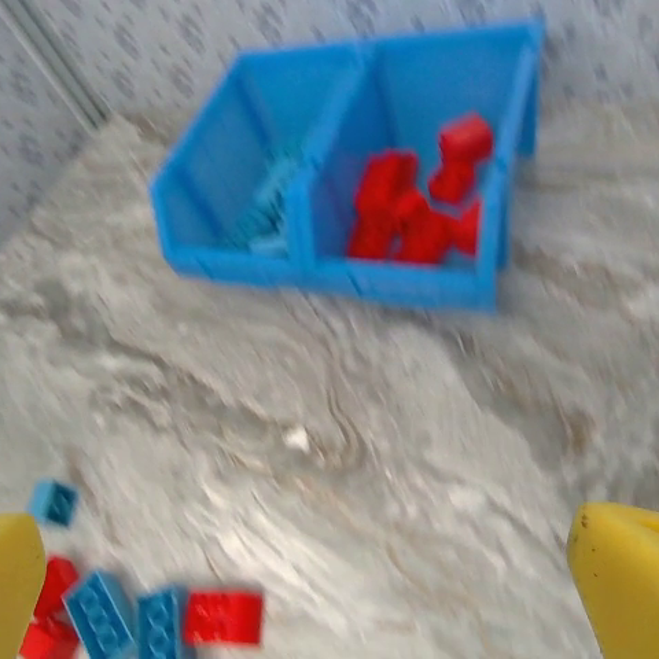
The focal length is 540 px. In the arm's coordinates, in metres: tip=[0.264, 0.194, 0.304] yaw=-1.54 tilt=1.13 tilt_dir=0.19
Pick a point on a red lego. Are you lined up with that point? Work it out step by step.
Red lego: at (220, 617)
Spot straight below the gripper: below the picture
Gap right in the picture ≈ -0.148 m
Gap up in the picture ≈ 0.040 m
Picture right, in the arm's axes = (cos(yaw), sin(yaw)) = (cos(-1.54), sin(-1.54)) = (0.031, -1.000)
Picture up, in the arm's axes = (-sin(yaw), cos(yaw)) = (1.000, 0.031)
Move = gap right × picture right + gap up × picture up = -0.148 × (0.031, -1.000) + 0.040 × (1.000, 0.031) = (0.035, 0.149) m
Goal = tip + move = (0.264, 0.194) + (0.035, 0.149) = (0.299, 0.343) m
Distance to move = √(0.035² + 0.149²) = 0.153 m
Lined up (within 0.02 m)? 0.153 ≥ 0.02, so no
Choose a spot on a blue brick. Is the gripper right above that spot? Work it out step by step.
Blue brick: at (98, 604)
Spot straight below the gripper: below the picture
Gap right in the picture ≈ -0.241 m
Gap up in the picture ≈ 0.052 m
Picture right, in the arm's axes = (cos(yaw), sin(yaw)) = (cos(-1.54), sin(-1.54)) = (0.031, -1.000)
Picture up, in the arm's axes = (-sin(yaw), cos(yaw)) = (1.000, 0.031)
Move = gap right × picture right + gap up × picture up = -0.241 × (0.031, -1.000) + 0.052 × (1.000, 0.031) = (0.045, 0.243) m
Goal = tip + move = (0.264, 0.194) + (0.045, 0.243) = (0.309, 0.437) m
Distance to move = √(0.045² + 0.243²) = 0.247 m
Lined up (within 0.02 m)? 0.247 ≥ 0.02, so no
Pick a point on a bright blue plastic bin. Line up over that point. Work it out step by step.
Bright blue plastic bin: at (335, 103)
Spot straight below the gripper: below the picture
Gap right in the picture ≈ -0.015 m
Gap up in the picture ≈ 0.407 m
Picture right, in the arm's axes = (cos(yaw), sin(yaw)) = (cos(-1.54), sin(-1.54)) = (0.031, -1.000)
Picture up, in the arm's axes = (-sin(yaw), cos(yaw)) = (1.000, 0.031)
Move = gap right × picture right + gap up × picture up = -0.015 × (0.031, -1.000) + 0.407 × (1.000, 0.031) = (0.407, 0.028) m
Goal = tip + move = (0.264, 0.194) + (0.407, 0.028) = (0.671, 0.222) m
Distance to move = √(0.407² + 0.028²) = 0.408 m
Lined up before moving (within 0.02 m)? 0.408 ≥ 0.02, so no
